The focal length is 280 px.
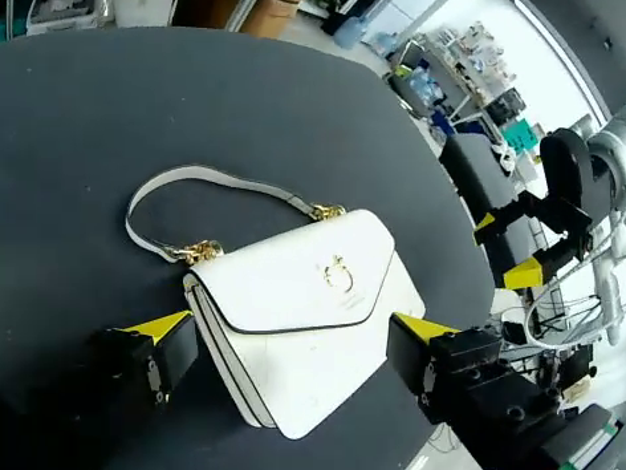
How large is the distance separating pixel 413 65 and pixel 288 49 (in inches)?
56.76

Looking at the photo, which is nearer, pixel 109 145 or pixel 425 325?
pixel 425 325

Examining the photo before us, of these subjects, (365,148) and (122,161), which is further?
(365,148)

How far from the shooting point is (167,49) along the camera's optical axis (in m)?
0.269

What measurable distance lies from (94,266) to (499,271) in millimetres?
1213

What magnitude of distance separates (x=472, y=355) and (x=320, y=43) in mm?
3283

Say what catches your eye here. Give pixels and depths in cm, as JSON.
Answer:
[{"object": "bag", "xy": [305, 310], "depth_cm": 18.8}]

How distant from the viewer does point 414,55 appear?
4.537ft

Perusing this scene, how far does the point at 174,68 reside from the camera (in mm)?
265

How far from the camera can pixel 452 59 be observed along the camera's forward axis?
12.153 ft

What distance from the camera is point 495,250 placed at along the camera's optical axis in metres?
0.934

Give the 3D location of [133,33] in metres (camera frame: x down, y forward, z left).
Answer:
(-0.267, 0.243, 0.235)

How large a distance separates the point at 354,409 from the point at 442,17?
545.9cm

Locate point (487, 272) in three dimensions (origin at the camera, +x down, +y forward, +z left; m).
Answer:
(0.099, 0.601, -0.438)

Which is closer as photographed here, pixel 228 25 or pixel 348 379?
pixel 348 379

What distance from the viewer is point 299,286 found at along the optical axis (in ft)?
0.640

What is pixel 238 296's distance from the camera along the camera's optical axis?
165mm

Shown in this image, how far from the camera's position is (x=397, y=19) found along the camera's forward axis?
3.182 m
